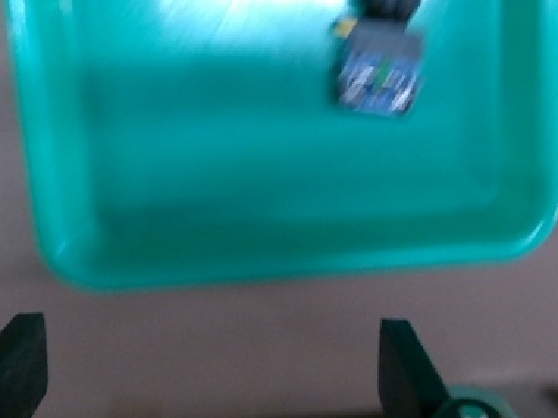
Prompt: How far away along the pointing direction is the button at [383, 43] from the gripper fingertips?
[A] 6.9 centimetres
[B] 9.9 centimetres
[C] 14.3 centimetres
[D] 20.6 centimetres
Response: [B]

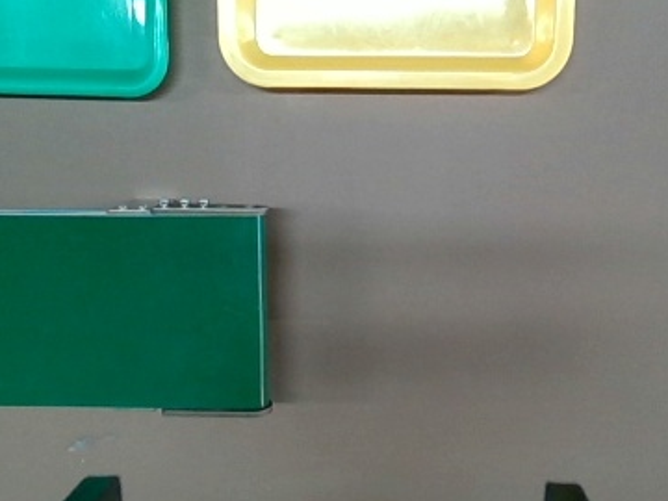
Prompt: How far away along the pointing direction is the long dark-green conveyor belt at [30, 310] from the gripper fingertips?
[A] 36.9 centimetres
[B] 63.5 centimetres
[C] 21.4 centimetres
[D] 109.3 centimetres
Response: [A]

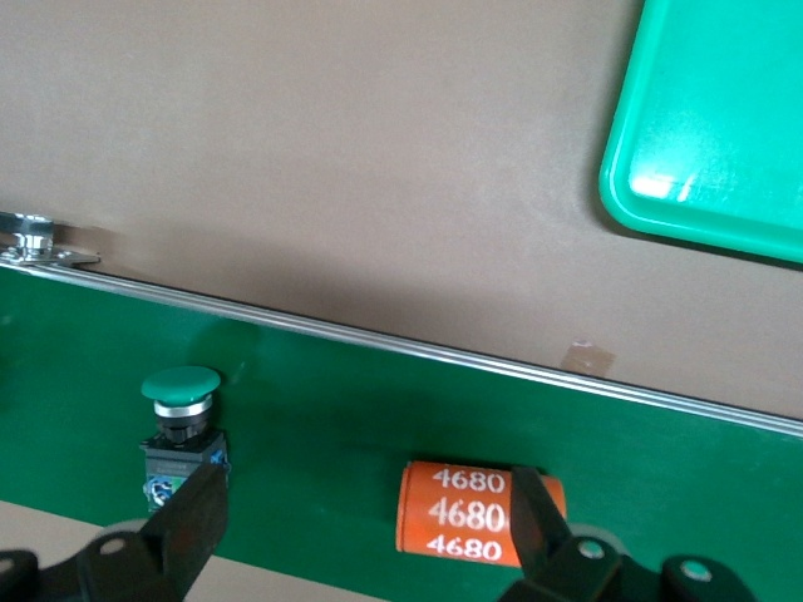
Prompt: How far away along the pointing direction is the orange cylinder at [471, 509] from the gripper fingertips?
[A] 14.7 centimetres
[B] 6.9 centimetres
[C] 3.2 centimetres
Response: [B]

